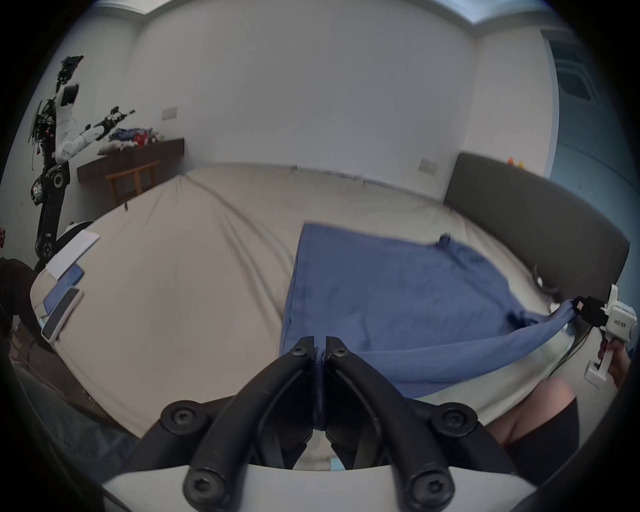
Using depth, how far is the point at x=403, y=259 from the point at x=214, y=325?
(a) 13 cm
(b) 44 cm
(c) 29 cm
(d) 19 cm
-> (b) 44 cm
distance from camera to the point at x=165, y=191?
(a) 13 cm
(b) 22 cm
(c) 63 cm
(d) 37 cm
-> (c) 63 cm
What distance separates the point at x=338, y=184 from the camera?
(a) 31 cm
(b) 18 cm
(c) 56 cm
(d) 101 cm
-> (d) 101 cm
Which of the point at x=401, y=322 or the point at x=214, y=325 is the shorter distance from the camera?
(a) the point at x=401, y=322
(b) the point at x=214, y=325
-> (b) the point at x=214, y=325
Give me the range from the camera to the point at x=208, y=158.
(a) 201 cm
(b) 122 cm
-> (b) 122 cm
